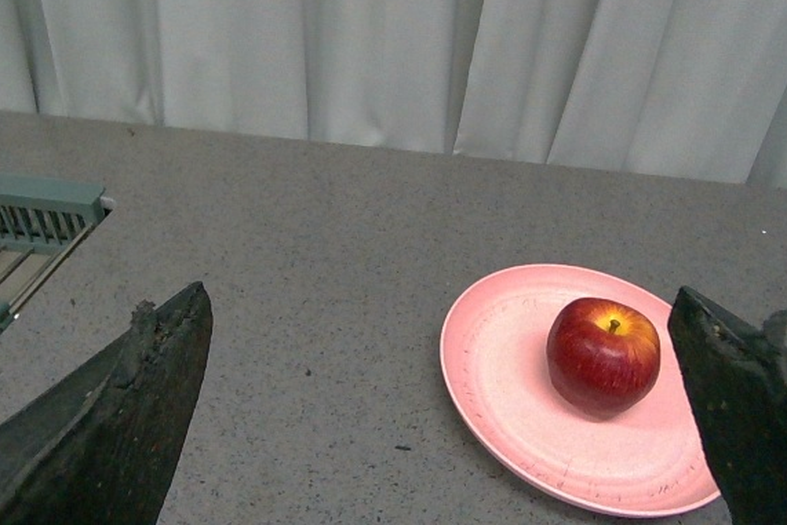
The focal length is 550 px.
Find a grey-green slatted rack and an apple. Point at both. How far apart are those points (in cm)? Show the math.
Grey-green slatted rack: pixel (14, 222), depth ≈ 64.0 cm
Apple: pixel (601, 354), depth ≈ 37.4 cm
Offset in the image plane ≈ 58.8 cm
Depth offset = 64.0 − 37.4 = 26.6 cm
Straight-line distance = √(offset in the image plane² + depth offset²) = √(58.8² + 26.6²) = 64.5 cm
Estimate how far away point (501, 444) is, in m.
0.380
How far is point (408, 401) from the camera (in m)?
0.416
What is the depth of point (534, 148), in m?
0.738
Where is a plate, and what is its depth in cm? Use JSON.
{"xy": [496, 374], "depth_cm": 43.6}
